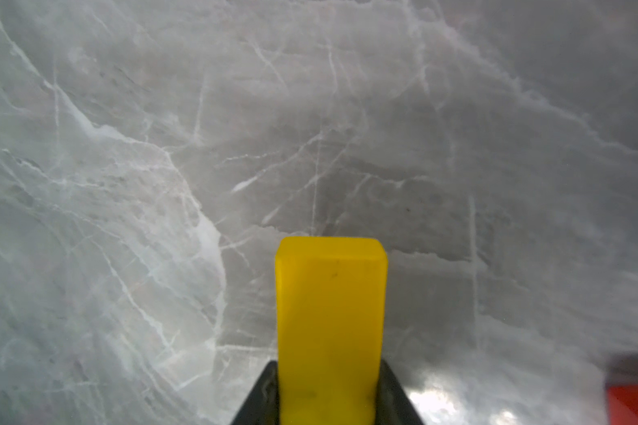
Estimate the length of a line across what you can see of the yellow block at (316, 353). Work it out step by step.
True span ~ 2.9 cm
Opposite edges: (278, 353), (380, 353)
Span in pixels = 380 - 278 = 102 px
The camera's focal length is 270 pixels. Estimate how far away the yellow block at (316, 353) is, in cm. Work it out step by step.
Distance = focal length * true span / span in pixels = 270 * 2.9 / 102 = 7.7 cm
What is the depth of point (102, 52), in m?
0.110
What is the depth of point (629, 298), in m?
0.087
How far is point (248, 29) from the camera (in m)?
0.099
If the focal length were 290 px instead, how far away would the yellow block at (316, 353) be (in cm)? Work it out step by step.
Distance = focal length * true span / span in pixels = 290 * 2.9 / 102 = 8.2 cm
